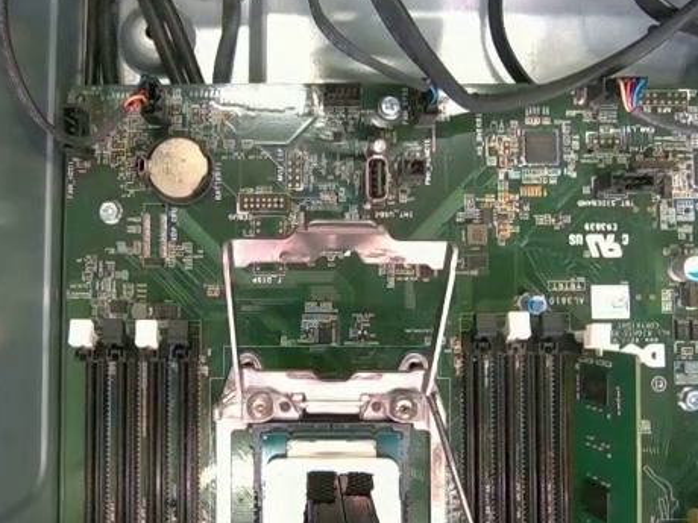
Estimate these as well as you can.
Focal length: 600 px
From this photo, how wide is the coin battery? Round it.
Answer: 2 cm
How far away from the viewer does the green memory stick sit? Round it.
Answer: 18 cm
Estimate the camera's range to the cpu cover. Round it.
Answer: 20 cm
